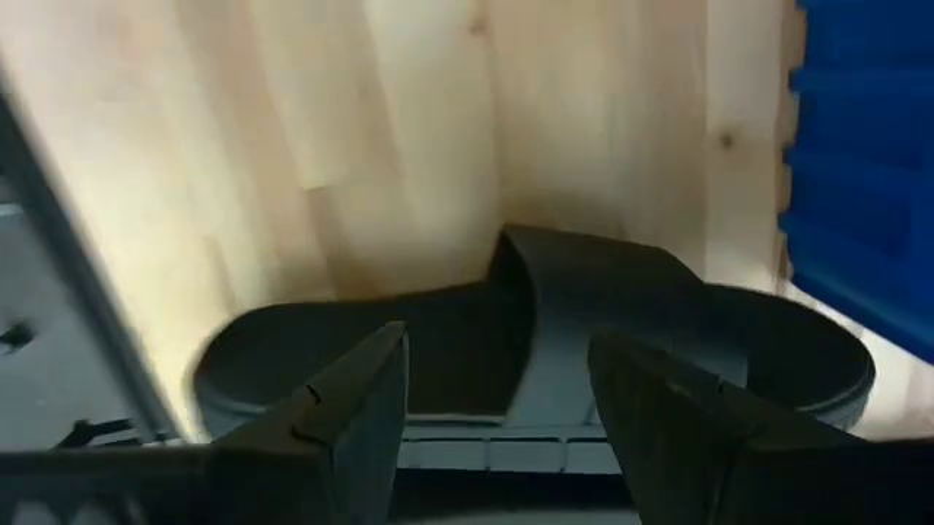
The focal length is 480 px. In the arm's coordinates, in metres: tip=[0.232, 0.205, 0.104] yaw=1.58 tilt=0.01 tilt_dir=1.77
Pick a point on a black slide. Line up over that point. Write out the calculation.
Black slide: pixel (555, 336)
Where the gripper would land: (485, 214)
Offset right in the image ≈ 0.018 m
Offset up in the image ≈ -0.018 m
Image right, in the arm's axes = (cos(yaw), sin(yaw)) = (cos(1.58), sin(1.58)) = (-0.009, 1.000)
Image up, in the arm's axes = (-sin(yaw), cos(yaw)) = (-1.000, -0.009)
Move = offset right × image right + offset up × image up = 0.018 × (-0.009, 1.000) + (-0.018) × (-1.000, -0.009) = (0.018, 0.018) m
Target = tip + move = (0.232, 0.205) + (0.018, 0.018) = (0.250, 0.223) m
Distance to move = √(0.018² + 0.018²) = 0.025 m
Lined up already (within 0.02 m)? 0.025 ≥ 0.02, so no
